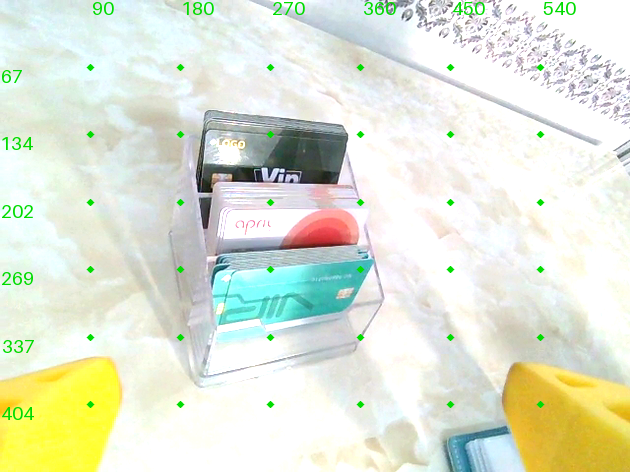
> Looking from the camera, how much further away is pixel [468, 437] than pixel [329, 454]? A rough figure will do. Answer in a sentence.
That's about 4 cm.
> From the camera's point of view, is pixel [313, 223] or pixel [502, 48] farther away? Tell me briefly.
Pixel [502, 48].
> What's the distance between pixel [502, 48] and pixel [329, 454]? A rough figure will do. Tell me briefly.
Somewhere around 55 cm.
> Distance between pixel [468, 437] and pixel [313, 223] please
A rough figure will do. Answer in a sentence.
It comes to 18 cm.
